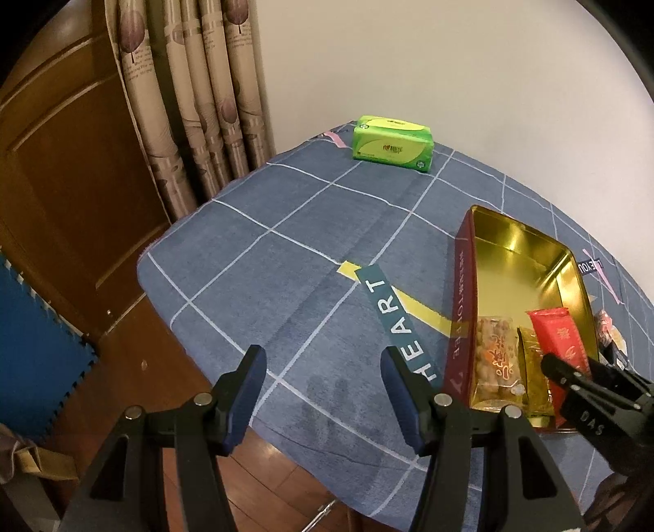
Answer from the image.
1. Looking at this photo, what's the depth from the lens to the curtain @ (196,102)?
Somewhere near 50.6 cm.
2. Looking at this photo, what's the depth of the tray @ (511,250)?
Somewhere near 26.4 cm.
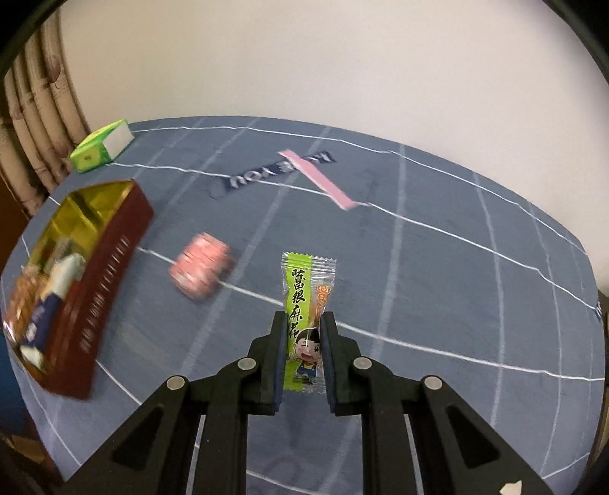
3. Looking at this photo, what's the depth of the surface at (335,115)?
Somewhere near 31.5 cm.
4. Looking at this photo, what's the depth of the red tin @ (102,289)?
Somewhere near 15.6 cm.
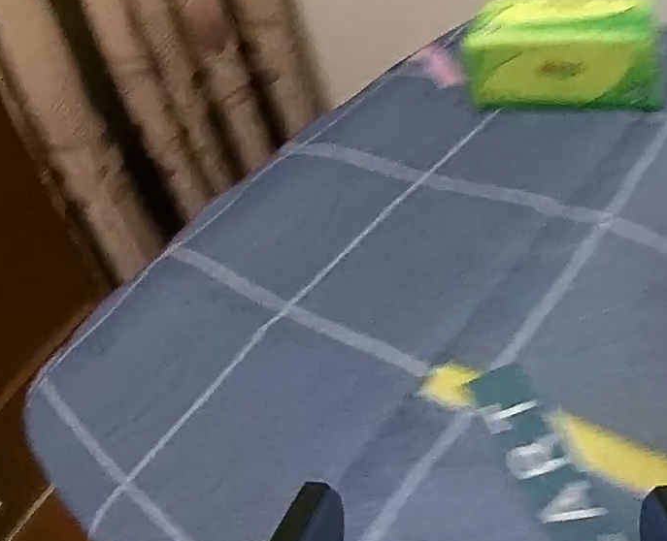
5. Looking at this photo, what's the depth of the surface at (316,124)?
Somewhere near 47.8 cm.
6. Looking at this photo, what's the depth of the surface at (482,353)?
Somewhere near 25.8 cm.
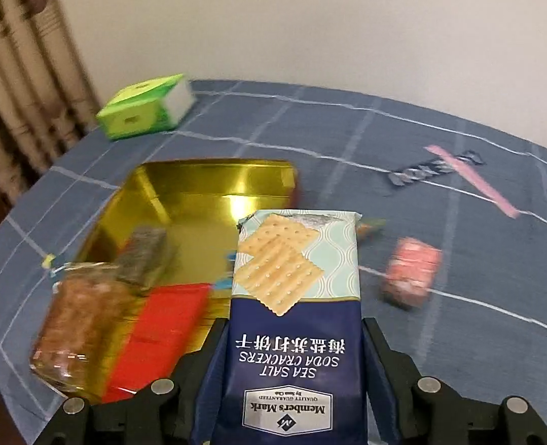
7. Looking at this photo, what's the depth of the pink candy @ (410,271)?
Somewhere near 20.9 cm.
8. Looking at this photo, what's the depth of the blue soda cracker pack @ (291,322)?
Somewhere near 10.9 cm.
